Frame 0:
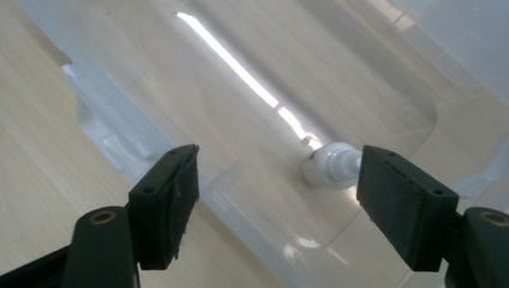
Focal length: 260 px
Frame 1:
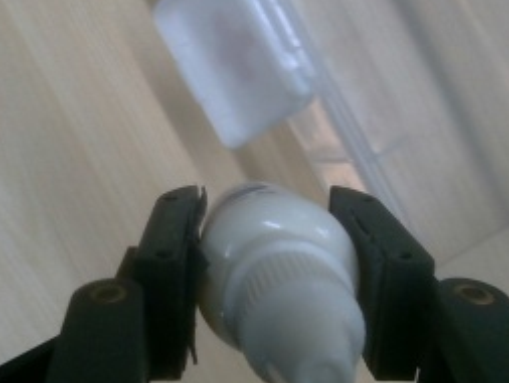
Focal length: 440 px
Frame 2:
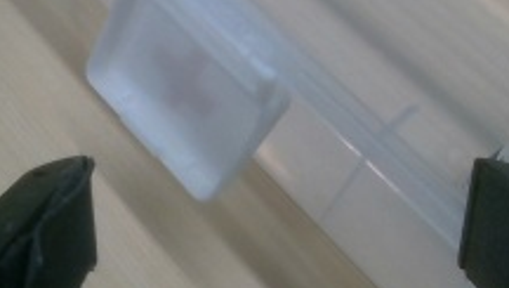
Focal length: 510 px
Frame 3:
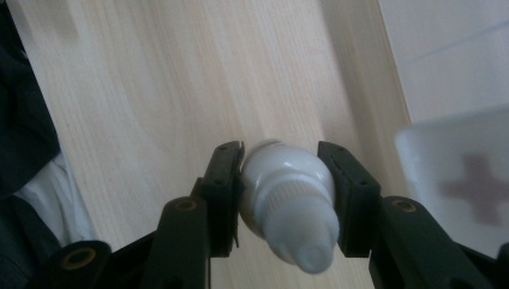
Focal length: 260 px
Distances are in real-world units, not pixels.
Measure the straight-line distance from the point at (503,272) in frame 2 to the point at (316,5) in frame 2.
~19.9 cm
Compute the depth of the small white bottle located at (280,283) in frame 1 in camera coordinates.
Around 7.3 cm.
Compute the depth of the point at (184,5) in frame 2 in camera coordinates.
It's 14.5 cm away.
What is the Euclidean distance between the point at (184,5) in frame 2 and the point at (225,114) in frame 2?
Just about 3.4 cm.
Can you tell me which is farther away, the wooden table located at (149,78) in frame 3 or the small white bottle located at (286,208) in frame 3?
The wooden table is more distant.
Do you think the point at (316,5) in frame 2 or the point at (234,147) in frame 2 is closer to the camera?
It looks like the point at (234,147) in frame 2 is nearer.
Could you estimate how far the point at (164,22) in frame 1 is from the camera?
18.6 cm or so.
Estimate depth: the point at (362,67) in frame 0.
It's about 23.1 cm away.
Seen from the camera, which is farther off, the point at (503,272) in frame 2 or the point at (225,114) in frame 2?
The point at (225,114) in frame 2 is the farther one.
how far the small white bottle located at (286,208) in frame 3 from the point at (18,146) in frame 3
The distance is about 18.6 cm.
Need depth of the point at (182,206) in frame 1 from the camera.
I'd say 10.2 cm.
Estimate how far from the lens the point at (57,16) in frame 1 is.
23.1 cm.
